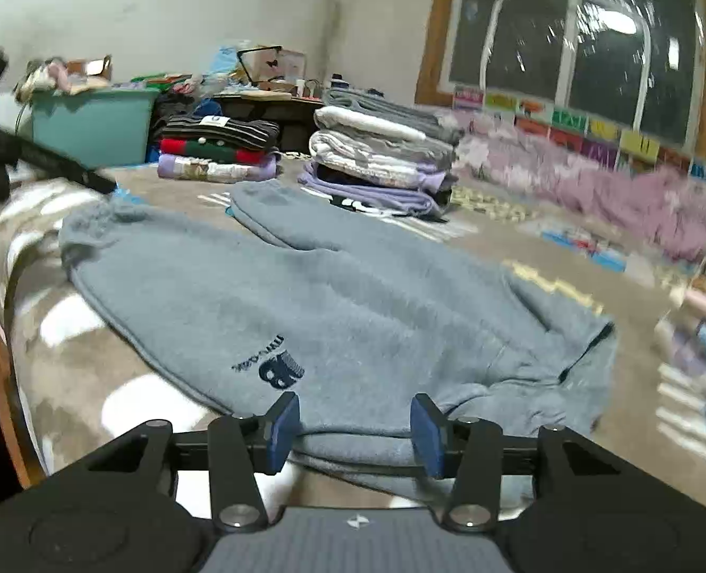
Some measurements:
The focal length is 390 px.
Query: Could you work out the distance between the point at (154, 11) and the point at (310, 191)?
Options: 913 mm | 2731 mm | 1579 mm
Result: 1579 mm
Query: the depth at the point at (354, 449)?
Options: 155 mm | 73 mm
Result: 155 mm
Query: which of the point at (614, 85) and the point at (310, 191) does the camera see from farther away
Options: the point at (310, 191) | the point at (614, 85)
Result: the point at (614, 85)
Query: I want to know how far the point at (197, 16) is from the camera.
Options: 1512 mm | 588 mm | 943 mm
Result: 1512 mm
Query: How far is the point at (614, 85) from the point at (354, 449)?
Options: 8371 mm | 5094 mm | 1886 mm | 3100 mm
Result: 1886 mm
Query: What is the depth value of the point at (644, 209)?
Options: 1833 mm | 1126 mm
Result: 1126 mm
Query: i need the depth for the point at (154, 11)
Options: 6290 mm | 1337 mm | 13640 mm | 2900 mm
Result: 1337 mm
